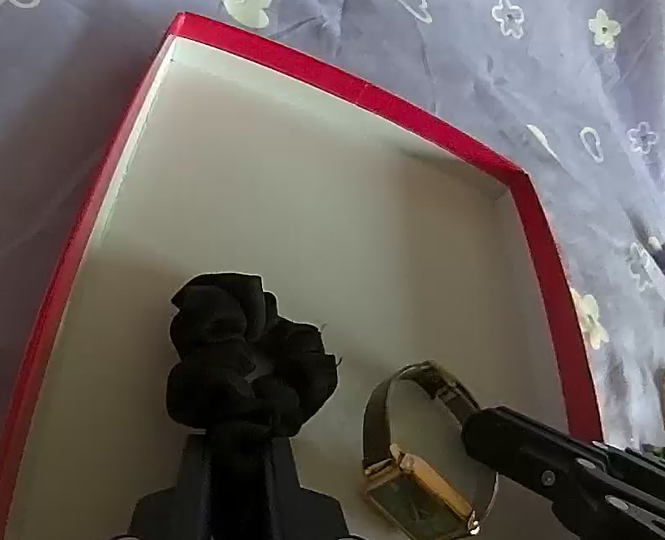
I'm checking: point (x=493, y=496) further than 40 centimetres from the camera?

no

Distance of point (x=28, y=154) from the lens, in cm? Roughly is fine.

14 centimetres

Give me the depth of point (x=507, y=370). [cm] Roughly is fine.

22 centimetres

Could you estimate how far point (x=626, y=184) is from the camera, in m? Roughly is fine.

0.49 metres

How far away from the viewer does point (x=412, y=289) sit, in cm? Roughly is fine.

22 centimetres

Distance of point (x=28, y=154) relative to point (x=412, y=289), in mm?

157 millimetres

